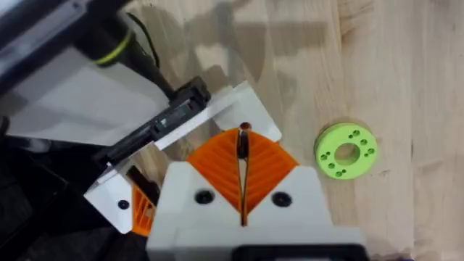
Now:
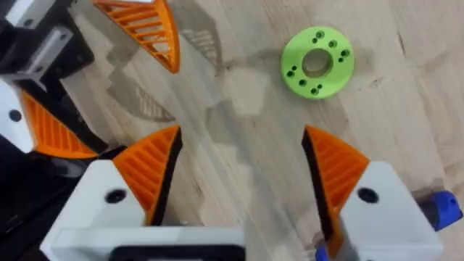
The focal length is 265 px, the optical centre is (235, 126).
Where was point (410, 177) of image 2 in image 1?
[388, 244]
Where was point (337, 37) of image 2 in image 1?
[368, 137]
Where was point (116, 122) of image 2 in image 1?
[151, 160]
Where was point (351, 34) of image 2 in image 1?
[377, 133]
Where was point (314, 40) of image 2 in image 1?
[350, 136]
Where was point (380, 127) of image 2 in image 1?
[377, 205]
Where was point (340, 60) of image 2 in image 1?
[365, 155]
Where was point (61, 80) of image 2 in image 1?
hidden
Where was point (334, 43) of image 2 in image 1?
[365, 141]
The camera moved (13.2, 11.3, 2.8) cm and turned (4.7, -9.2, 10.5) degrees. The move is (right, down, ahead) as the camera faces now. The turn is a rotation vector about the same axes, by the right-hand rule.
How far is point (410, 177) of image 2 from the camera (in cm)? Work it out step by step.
In image 1: (388, 244)
Lens distortion: small
Without the rotation = (388, 244) rotated by (-4.7, 9.2, -10.5) degrees = (485, 248)
Disparity in x = 485 − 410 = 75 px
Pixels from centre = 485 − 235 = 250 px
Depth = (focal length × move right − pixels from centre × move ahead) / disparity = (265 × 13.2 − 250 × 2.8) / 75 = (3498 − 700) / 75 = 2798 / 75 = 37.3 cm
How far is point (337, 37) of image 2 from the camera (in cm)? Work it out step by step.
In image 1: (368, 137)
Lens distortion: small
Without the rotation = (368, 137) rotated by (-4.7, 9.2, -10.5) degrees = (429, 130)
Disparity in y = 130 − 37 = 93 px
Pixels from centre = 130 − 126 = 4 px
Depth = (focal length × move down − pixels from centre × move ahead) / disparity = (265 × 11.3 − 4 × 2.8) / 93 = (2994.5 − 11.2) / 93 = 2983.3 / 93 = 32.1 cm
